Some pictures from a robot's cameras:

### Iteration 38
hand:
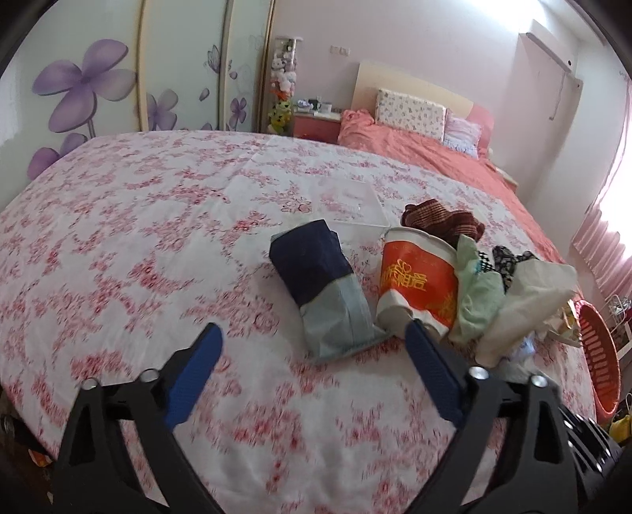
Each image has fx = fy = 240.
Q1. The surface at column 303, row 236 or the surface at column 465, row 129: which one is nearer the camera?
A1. The surface at column 303, row 236

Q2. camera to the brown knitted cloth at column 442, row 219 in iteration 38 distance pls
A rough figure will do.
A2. 19 cm

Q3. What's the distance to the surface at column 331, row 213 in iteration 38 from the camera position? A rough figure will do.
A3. 27 cm


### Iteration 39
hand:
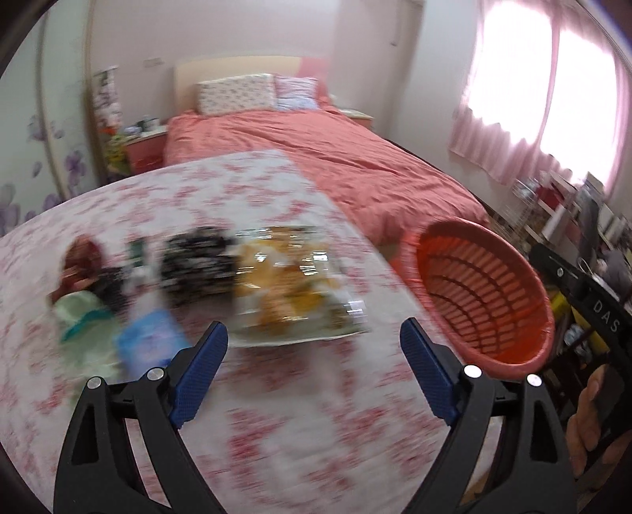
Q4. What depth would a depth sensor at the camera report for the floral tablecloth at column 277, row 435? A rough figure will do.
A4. 13 cm


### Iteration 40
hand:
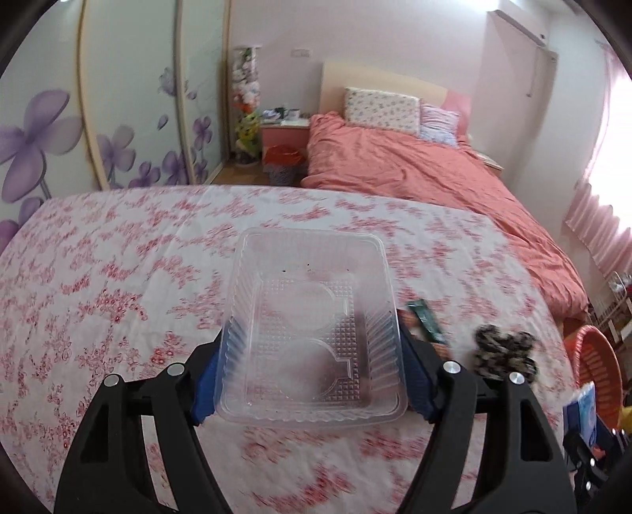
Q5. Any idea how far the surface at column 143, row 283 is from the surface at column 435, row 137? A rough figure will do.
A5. 227 cm

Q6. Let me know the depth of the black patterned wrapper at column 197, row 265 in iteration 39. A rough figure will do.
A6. 17 cm

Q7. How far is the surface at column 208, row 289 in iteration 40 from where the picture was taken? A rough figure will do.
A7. 23 cm

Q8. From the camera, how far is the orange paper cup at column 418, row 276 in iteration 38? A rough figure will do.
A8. 17 cm

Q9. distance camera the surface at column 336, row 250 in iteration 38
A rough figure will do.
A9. 17 cm

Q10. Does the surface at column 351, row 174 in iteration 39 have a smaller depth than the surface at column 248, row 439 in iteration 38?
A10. No

